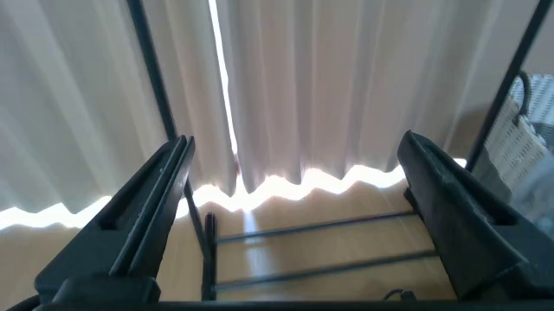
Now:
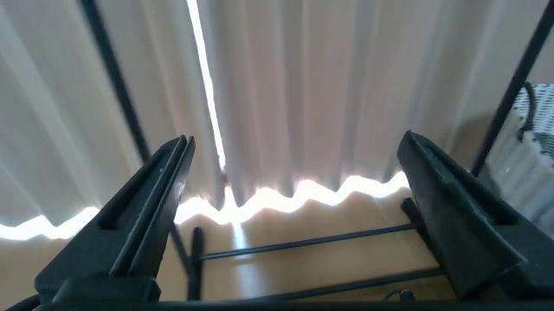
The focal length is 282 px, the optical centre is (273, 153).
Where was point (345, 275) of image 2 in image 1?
[351, 256]
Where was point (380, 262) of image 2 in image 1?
[384, 244]
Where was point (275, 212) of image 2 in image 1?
[284, 200]
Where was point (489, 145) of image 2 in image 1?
[486, 130]
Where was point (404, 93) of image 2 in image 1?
[407, 85]
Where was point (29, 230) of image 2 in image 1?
[47, 217]
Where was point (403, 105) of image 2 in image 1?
[406, 97]
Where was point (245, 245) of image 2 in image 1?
[255, 230]
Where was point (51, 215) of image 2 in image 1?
[69, 203]
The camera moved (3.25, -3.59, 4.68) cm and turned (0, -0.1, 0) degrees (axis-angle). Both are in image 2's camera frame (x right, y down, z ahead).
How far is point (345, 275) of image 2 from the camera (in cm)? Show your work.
In image 1: (351, 256)
Lens distortion: small
Without the rotation = (351, 256) rotated by (0, 0.1, 0) degrees = (352, 256)
Disparity in y = 256 - 275 = -19 px
Pixels from centre = 256 - 153 = 103 px
Depth = (focal length * move down - pixels from centre * move ahead) / disparity = (282 * (-3.59) - 103 * 4.68) / (-19) = (-1012.38 - 482.04) / (-19) = -1494.42 / (-19) = 78.7 cm
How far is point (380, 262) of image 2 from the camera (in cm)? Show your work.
In image 1: (384, 244)
Lens distortion: small
Without the rotation = (384, 244) rotated by (0, 0.1, 0) degrees = (385, 244)
Disparity in y = 244 - 262 = -18 px
Pixels from centre = 244 - 153 = 91 px
Depth = (focal length * move down - pixels from centre * move ahead) / disparity = (282 * (-3.59) - 91 * 4.68) / (-18) = (-1012.38 - 425.88) / (-18) = -1438.26 / (-18) = 79.9 cm
